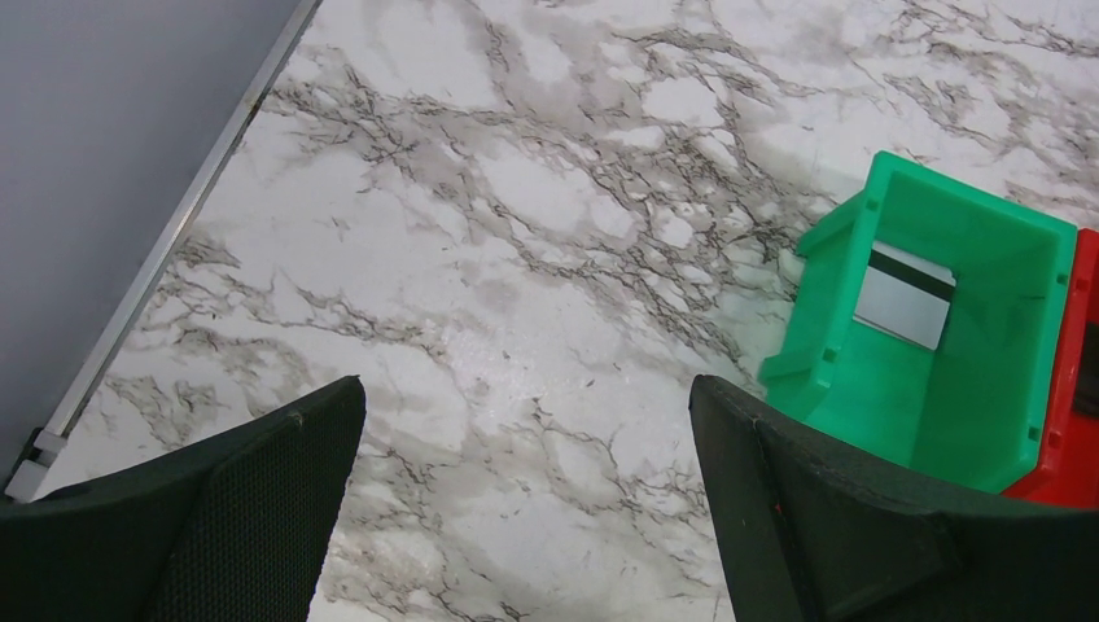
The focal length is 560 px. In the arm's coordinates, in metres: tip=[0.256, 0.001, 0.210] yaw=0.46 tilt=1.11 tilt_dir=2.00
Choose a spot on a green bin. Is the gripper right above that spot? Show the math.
Green bin: at (940, 408)
Where the gripper would land: (519, 423)
Gap right in the picture ≈ 0.259 m
Gap up in the picture ≈ 0.008 m
Picture right, in the arm's axes = (cos(yaw), sin(yaw)) = (cos(0.46), sin(0.46)) = (0.896, 0.444)
Picture up, in the arm's axes = (-sin(yaw), cos(yaw)) = (-0.444, 0.896)
Move = gap right × picture right + gap up × picture up = 0.259 × (0.896, 0.444) + 0.008 × (-0.444, 0.896) = (0.229, 0.122) m
Target = tip + move = (0.256, 0.001) + (0.229, 0.122) = (0.485, 0.123) m
Length of the move = √(0.229² + 0.122²) = 0.259 m
Lined up (within 0.02 m)? 0.259 ≥ 0.02, so no
